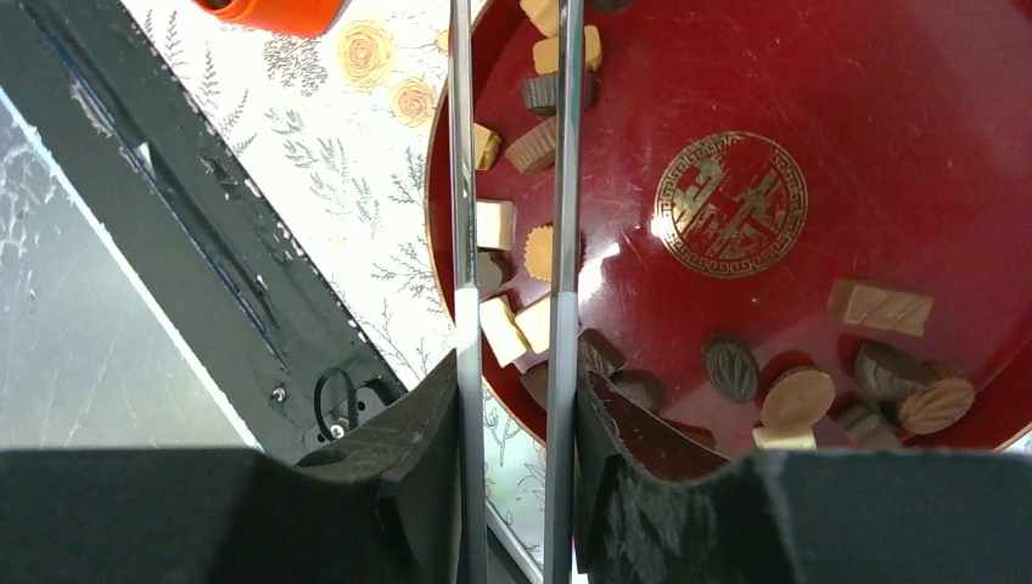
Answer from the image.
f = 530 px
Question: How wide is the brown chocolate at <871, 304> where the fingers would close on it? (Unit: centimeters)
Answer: Roughly 1.9cm

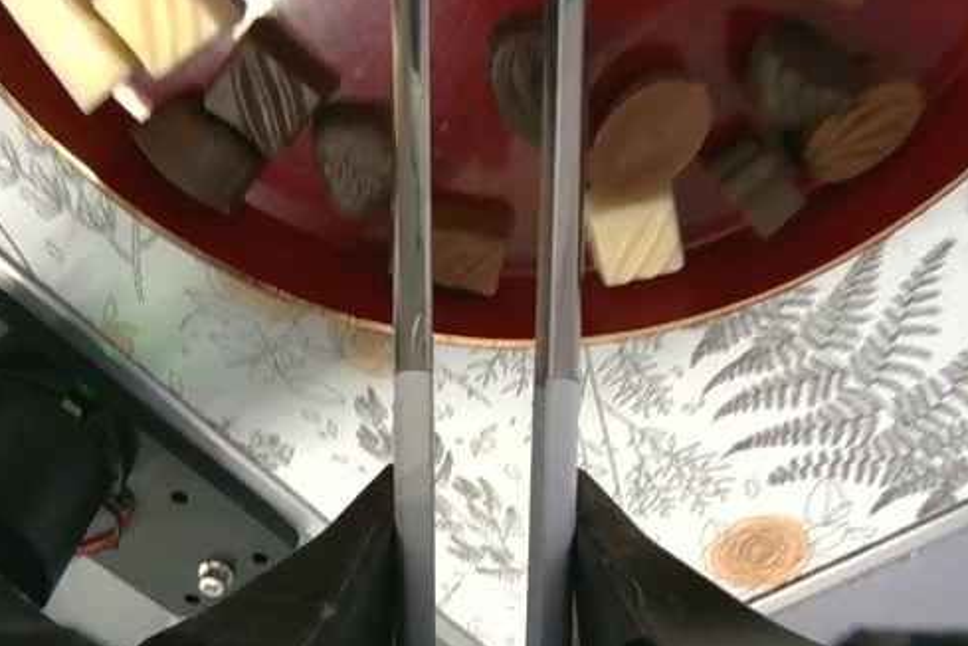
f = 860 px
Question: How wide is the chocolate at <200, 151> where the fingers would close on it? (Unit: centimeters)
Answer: Roughly 2.9cm

